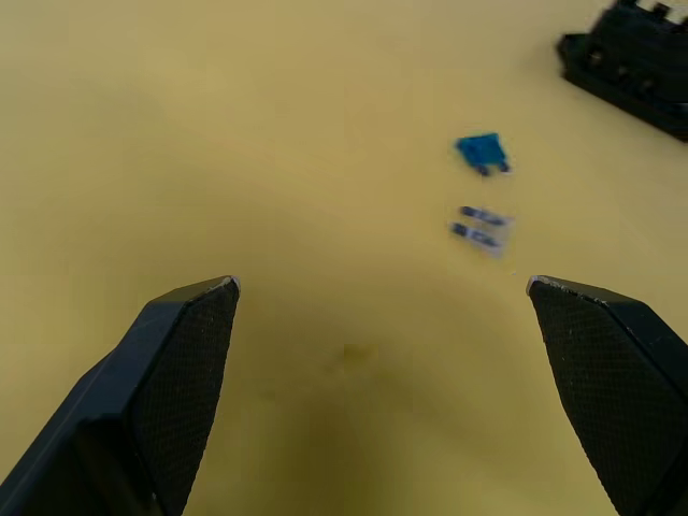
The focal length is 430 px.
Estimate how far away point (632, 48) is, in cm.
20.1
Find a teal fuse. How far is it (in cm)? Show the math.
Pixel: (482, 151)
Edge pixels: (463, 158), (505, 151)
Span in pixels = √((505 − 463)² + (158 − 151)²) = 43 px
Physical span ≈ 1.7 cm
Distance = focal length × physical span ÷ span in pixels = 430 × 1.7 ÷ 43 = 17.0 cm
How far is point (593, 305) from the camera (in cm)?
7.7
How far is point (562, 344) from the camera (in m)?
0.089
